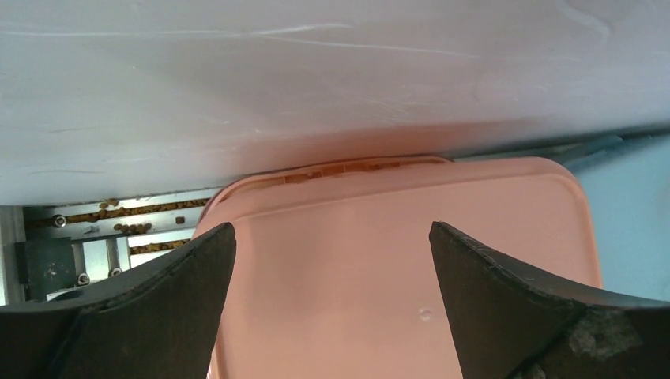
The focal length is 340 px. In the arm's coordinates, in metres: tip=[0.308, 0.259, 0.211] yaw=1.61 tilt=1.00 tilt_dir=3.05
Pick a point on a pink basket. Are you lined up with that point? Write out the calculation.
Pink basket: pixel (396, 276)
Going straight down, the gripper lands at: (322, 230)
Offset right in the picture: about 0.041 m
Offset up in the picture: about -0.026 m
Picture right, in the arm's axes = (cos(yaw), sin(yaw)) = (cos(1.61), sin(1.61)) = (-0.039, 0.999)
Picture up, in the arm's axes = (-sin(yaw), cos(yaw)) = (-0.999, -0.039)
Move = offset right * picture right + offset up * picture up = 0.041 * (-0.039, 0.999) + (-0.026) * (-0.999, -0.039) = (0.024, 0.042) m
Goal = tip + move = (0.308, 0.259) + (0.024, 0.042) = (0.332, 0.301) m
Length of the move = sqrt(0.024^2 + 0.042^2) = 0.048 m
Lined up (within 0.02 m)? 0.048 >= 0.02, so no
